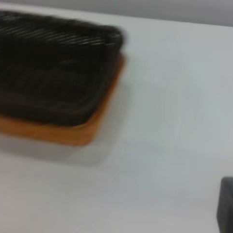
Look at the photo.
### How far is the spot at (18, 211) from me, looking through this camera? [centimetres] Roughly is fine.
The depth of the spot at (18, 211) is 44 centimetres.

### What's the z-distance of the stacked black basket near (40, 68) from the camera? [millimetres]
The stacked black basket near (40, 68) lies at roughly 588 millimetres from the camera.

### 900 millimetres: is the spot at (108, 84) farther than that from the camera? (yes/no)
No

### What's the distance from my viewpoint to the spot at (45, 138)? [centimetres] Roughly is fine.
The spot at (45, 138) lies at roughly 47 centimetres from the camera.

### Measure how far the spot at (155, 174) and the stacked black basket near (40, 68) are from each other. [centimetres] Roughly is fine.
The distance of the spot at (155, 174) from the stacked black basket near (40, 68) is about 31 centimetres.

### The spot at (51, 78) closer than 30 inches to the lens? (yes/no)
Yes

